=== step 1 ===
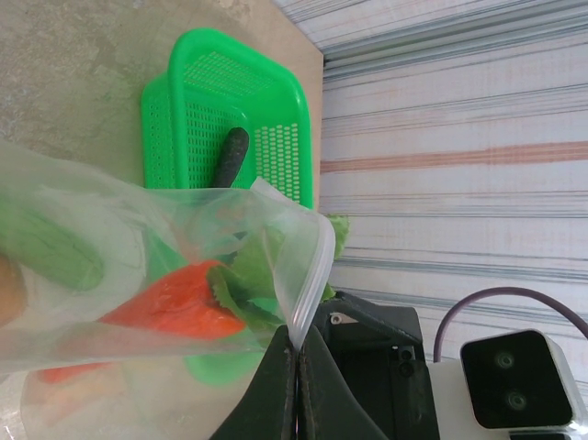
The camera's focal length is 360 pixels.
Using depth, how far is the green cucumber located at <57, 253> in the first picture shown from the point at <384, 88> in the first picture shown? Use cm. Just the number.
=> 73
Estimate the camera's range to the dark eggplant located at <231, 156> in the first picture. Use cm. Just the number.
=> 48
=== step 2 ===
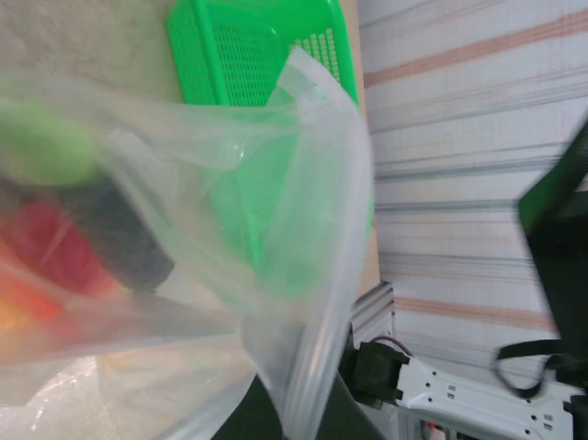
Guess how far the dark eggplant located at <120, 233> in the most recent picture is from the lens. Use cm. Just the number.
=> 32
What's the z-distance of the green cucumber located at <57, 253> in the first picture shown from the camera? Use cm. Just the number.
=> 31
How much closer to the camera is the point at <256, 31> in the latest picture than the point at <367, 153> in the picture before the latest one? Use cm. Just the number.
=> 32
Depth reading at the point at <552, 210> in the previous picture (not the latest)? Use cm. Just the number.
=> 65
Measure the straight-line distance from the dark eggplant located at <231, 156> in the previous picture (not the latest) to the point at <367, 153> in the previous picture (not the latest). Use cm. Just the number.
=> 43
